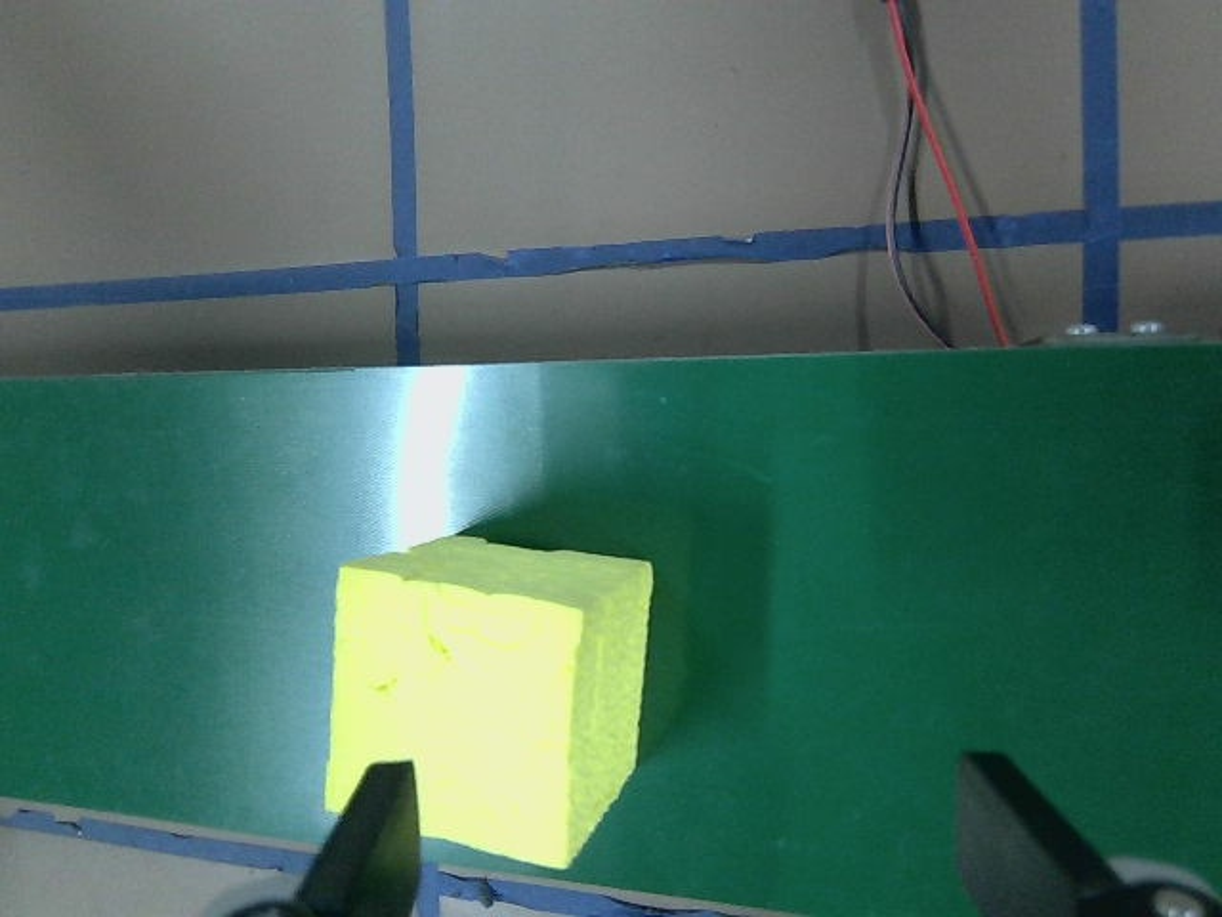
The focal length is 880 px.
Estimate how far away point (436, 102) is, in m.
0.33
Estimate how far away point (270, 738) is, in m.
0.28
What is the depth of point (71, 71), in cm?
37.5
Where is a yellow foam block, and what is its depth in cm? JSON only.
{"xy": [489, 660], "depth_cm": 20.2}
